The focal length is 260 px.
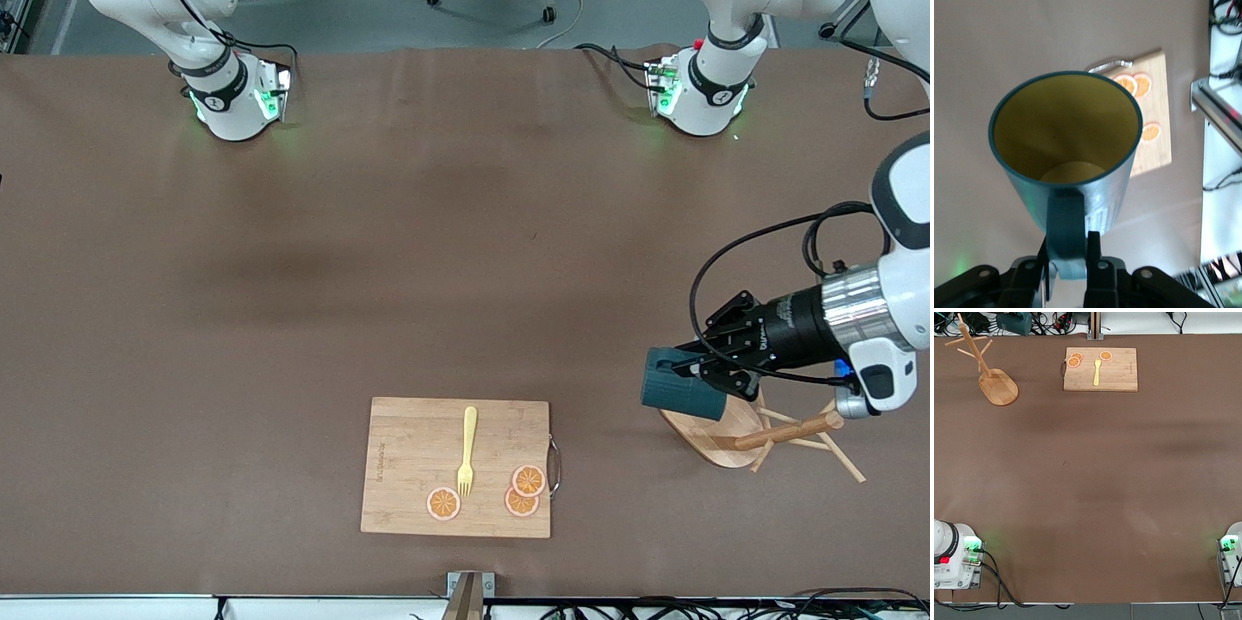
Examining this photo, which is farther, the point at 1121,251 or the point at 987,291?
the point at 1121,251

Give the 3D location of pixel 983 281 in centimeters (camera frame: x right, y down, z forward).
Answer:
(-4.3, 5.2, 10.3)

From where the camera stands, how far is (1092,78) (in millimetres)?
156

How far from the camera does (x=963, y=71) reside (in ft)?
1.484

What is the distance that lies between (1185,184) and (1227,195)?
24.2 centimetres

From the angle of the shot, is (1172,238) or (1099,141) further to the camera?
(1172,238)

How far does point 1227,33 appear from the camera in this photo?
52.0 cm

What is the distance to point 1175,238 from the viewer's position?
111.8cm

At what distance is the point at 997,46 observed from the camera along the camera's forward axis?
0.438 meters

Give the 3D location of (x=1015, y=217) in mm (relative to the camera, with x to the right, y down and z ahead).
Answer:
(-219, 191, 768)

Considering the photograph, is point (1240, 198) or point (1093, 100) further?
point (1240, 198)

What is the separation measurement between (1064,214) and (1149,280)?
0.045 m

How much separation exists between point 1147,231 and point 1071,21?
82.7 centimetres

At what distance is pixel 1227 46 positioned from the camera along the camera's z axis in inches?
21.28

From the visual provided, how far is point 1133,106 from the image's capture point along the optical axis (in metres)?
0.142

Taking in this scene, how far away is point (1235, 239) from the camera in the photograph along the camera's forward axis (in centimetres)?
129.2

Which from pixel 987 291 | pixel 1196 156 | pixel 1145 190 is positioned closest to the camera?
pixel 987 291

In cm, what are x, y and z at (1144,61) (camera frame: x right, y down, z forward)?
(11.0, -17.9, 50.1)

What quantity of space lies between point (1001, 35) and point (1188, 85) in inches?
15.76

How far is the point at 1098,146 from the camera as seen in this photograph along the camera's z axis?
7.91 inches

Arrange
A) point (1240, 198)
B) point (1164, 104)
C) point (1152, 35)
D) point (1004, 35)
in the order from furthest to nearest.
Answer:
point (1240, 198), point (1164, 104), point (1152, 35), point (1004, 35)

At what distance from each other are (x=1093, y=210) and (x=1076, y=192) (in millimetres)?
27

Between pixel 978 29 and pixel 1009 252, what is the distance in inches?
29.09
